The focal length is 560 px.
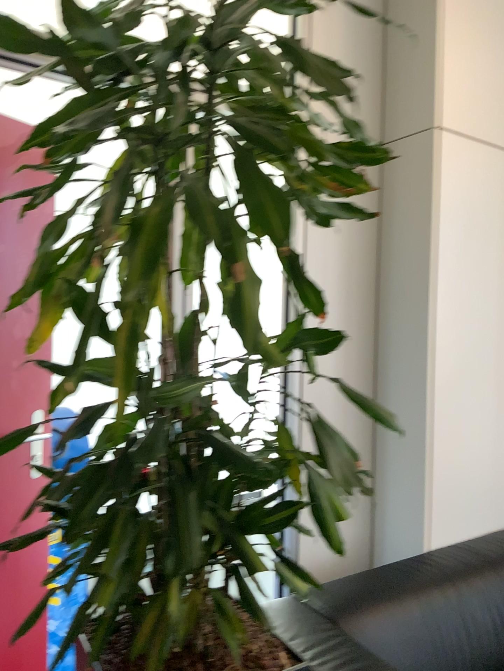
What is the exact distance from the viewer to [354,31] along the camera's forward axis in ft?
6.78

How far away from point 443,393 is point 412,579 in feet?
2.15

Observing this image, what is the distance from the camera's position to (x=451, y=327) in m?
2.06

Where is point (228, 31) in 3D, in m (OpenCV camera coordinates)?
(-0.05, -0.56, 1.04)

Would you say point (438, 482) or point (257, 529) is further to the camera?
point (438, 482)

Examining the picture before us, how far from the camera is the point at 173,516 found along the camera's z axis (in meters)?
1.08

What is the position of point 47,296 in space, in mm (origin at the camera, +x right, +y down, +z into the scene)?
(-426, -77, 1157)

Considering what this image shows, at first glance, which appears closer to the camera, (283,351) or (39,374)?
(283,351)

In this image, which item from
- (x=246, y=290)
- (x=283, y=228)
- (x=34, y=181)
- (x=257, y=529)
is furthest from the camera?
(x=34, y=181)

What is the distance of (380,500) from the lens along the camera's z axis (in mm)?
2111

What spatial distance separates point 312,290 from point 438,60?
1.22 m

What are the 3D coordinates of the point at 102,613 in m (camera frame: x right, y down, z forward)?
(-0.29, 0.53, 1.06)

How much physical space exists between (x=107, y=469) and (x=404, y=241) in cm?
150

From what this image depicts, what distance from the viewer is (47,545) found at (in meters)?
1.93

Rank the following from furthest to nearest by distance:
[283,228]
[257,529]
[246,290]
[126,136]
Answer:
1. [257,529]
2. [126,136]
3. [283,228]
4. [246,290]

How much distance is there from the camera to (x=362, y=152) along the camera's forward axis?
109 centimetres

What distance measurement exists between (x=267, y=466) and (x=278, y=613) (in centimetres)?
54

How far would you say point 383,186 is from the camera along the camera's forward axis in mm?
2141

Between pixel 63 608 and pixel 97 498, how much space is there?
1.41 m

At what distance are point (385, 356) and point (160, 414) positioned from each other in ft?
3.96

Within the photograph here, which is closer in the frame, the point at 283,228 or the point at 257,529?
the point at 283,228

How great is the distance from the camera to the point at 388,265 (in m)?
2.12

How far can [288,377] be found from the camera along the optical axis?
1886 mm
